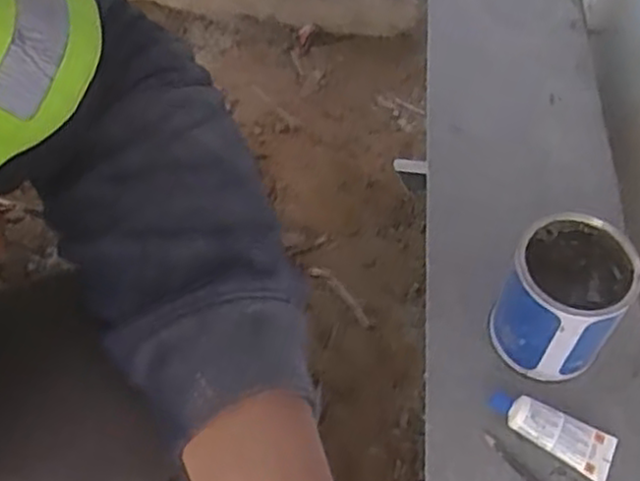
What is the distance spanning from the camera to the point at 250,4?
3.762 ft

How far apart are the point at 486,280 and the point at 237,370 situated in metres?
0.52

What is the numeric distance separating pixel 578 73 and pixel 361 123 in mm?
331

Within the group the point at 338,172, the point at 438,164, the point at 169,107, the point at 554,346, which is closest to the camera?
the point at 169,107

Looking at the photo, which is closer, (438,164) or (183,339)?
(183,339)

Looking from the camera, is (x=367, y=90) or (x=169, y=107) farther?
(x=367, y=90)

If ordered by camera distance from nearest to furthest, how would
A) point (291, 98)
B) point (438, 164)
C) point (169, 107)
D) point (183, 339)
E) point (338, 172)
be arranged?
point (183, 339) < point (169, 107) < point (438, 164) < point (338, 172) < point (291, 98)

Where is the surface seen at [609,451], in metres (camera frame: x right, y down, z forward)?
(0.249, 0.183, 0.610)

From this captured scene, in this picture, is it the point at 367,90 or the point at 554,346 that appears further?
the point at 367,90

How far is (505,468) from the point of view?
608 mm

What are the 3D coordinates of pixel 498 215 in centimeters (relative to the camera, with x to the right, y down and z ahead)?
(19.0, -2.6, 75.6)

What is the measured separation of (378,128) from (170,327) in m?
0.87

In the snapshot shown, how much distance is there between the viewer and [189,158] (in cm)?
27.3

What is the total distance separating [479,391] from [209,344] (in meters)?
0.45

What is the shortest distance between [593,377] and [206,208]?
0.51m

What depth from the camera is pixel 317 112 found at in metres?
1.12

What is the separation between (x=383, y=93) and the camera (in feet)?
3.66

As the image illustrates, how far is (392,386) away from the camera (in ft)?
2.65

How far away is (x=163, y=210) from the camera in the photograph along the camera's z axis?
26.7 cm

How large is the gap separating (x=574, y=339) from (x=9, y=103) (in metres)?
0.48

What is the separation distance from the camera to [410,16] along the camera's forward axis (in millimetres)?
1096

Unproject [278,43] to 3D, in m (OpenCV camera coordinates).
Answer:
(-0.067, -0.321, 1.180)

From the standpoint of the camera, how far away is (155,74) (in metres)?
0.29
